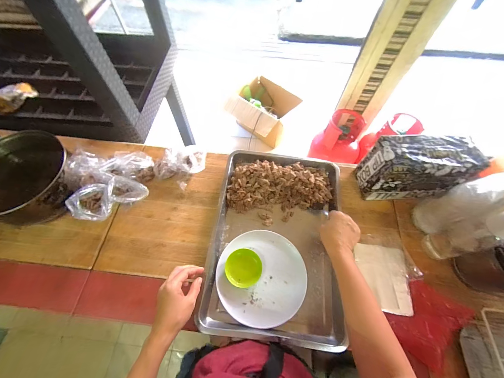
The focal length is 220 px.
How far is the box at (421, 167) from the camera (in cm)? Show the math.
Edges: (355, 167), (487, 167)
Actual span ≈ 36.5 cm
Span in pixels = 487 − 355 = 132 px
Depth = focal length × actual span / span in pixels = 220 × 36.5 / 132 = 60.8 cm
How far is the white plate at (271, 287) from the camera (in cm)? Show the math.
Edges: (261, 229), (261, 329)
Actual span ≈ 25.0 cm
Span in pixels = 329 − 229 = 100 px
Depth = focal length × actual span / span in pixels = 220 × 25.0 / 100 = 55.0 cm
